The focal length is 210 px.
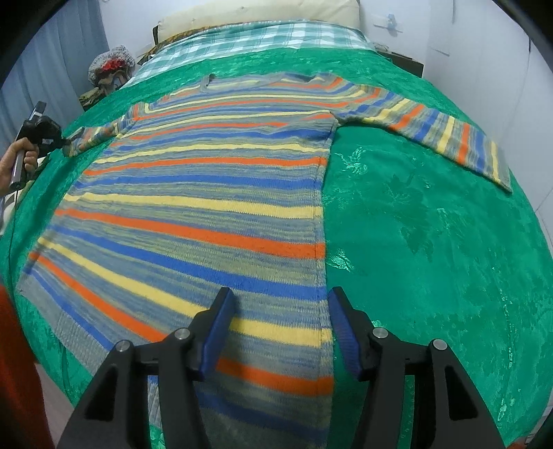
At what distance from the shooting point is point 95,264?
0.142 meters

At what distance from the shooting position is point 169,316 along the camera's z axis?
0.116 m

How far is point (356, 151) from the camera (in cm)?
18.4

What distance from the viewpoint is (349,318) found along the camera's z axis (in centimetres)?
8.4

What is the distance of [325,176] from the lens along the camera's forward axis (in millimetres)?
170

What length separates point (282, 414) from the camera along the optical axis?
3.17 inches

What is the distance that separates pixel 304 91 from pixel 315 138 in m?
0.155

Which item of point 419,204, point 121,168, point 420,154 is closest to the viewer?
point 419,204

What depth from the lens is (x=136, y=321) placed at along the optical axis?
0.114m

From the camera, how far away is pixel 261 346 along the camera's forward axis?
10.3 centimetres

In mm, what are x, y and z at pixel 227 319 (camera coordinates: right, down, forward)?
(-23, 41, 97)

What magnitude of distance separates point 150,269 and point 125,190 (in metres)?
0.122

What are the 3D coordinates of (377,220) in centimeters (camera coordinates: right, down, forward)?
(7.3, -1.2, 13.9)

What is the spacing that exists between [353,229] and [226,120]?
224mm

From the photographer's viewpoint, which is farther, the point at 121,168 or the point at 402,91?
the point at 402,91

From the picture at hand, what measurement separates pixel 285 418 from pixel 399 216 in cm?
15.1

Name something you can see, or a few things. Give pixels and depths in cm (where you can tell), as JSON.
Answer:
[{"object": "knitted sweater", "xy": [194, 207], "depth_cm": 16.3}, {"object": "green-and-white checked sheet", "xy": [262, 37]}, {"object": "cream pillow", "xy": [262, 13]}, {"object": "green bedspread", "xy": [431, 241], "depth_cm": 12.2}]

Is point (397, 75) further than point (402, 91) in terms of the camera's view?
Yes
